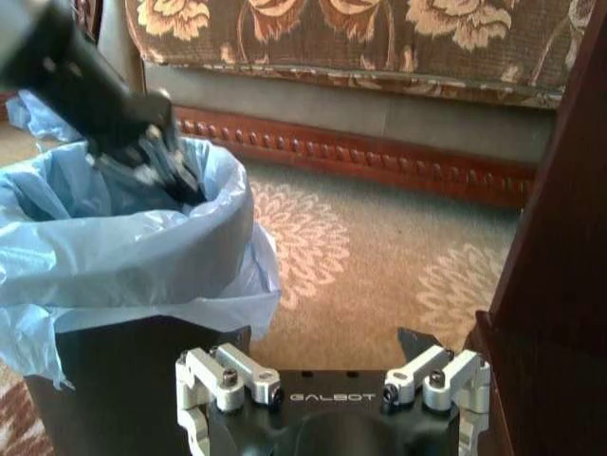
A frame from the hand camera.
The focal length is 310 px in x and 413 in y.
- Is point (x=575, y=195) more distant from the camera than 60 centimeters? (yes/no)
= no
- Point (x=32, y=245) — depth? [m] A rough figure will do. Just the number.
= 0.19
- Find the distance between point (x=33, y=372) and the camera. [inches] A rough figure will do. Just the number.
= 9
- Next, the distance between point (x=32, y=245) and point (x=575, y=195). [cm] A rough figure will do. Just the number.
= 52
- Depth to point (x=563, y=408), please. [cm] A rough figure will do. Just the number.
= 37
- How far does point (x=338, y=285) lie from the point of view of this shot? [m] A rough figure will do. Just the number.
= 0.63
